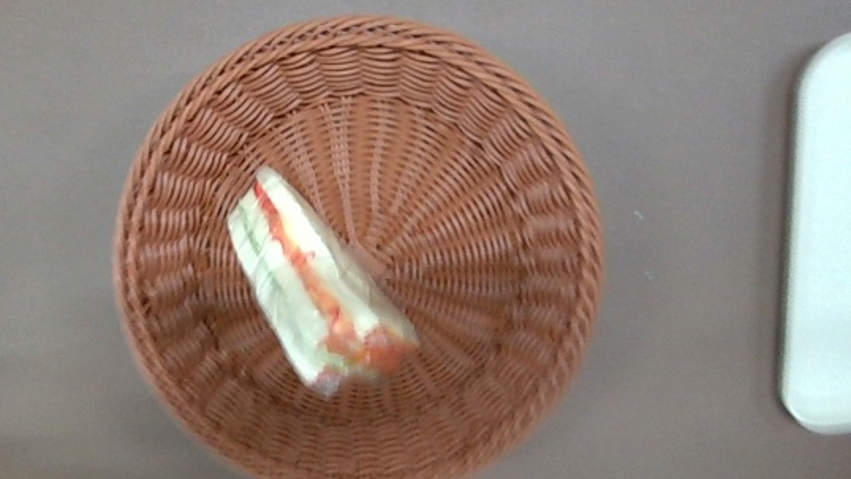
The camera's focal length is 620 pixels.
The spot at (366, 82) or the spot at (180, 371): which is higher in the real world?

spot at (180, 371)

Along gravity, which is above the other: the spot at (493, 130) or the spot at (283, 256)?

spot at (283, 256)

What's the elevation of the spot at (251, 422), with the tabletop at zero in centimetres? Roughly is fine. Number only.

3

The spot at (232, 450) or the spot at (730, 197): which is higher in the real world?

spot at (232, 450)

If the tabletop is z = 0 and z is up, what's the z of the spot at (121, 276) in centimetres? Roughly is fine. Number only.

5

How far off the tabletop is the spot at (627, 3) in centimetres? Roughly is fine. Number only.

0

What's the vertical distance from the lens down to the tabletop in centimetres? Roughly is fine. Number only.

42

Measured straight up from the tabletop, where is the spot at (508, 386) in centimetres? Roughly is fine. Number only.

4

